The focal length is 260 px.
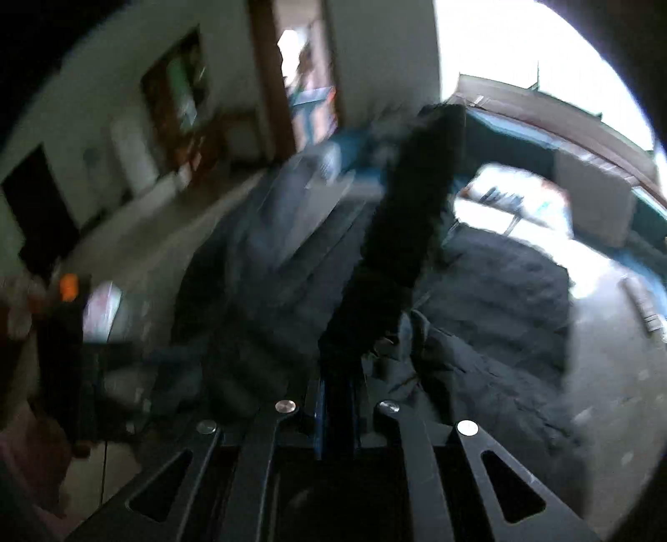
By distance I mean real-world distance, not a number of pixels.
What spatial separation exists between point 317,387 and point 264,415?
23mm

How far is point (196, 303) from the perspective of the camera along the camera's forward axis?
335mm

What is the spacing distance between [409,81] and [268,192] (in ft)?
5.28

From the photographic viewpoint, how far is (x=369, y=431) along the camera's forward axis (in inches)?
2.66

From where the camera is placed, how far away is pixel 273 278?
370 mm

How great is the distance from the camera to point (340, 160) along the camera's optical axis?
1.34 metres

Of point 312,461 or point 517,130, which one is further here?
point 517,130

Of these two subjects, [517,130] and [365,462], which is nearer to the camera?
[365,462]

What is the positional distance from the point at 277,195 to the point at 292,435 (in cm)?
55.0

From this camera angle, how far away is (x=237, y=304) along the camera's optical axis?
333 millimetres

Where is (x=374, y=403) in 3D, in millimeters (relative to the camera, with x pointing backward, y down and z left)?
(-80, 39, -14)

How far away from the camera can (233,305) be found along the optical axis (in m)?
0.33

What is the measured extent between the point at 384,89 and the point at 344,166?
2.665 feet

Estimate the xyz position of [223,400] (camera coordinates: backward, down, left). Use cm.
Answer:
(-24.2, 12.2, 12.0)

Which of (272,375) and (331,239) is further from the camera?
(331,239)

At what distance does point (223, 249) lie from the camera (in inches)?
15.06

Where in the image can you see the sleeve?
(400,234)

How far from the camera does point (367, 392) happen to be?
0.279 ft

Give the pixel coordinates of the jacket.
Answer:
[492,292]
